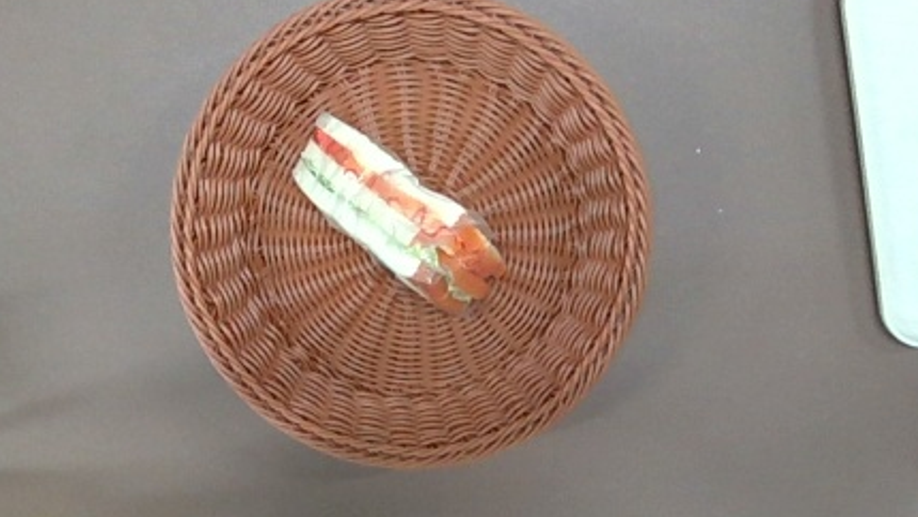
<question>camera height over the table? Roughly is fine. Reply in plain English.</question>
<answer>It's 56 cm up.</answer>
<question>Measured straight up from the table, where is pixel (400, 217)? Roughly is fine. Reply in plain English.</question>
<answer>Its height is 11 cm.</answer>
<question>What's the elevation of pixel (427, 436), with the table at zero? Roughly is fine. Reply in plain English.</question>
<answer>Its height is 5 cm.</answer>
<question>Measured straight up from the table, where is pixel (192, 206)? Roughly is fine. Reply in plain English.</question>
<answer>Its height is 5 cm.</answer>
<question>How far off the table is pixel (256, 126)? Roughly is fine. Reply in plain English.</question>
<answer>It's 3 cm up.</answer>
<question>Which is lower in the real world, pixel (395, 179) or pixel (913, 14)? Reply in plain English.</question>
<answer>It's pixel (913, 14).</answer>
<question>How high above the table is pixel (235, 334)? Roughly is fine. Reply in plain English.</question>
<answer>It's 4 cm up.</answer>
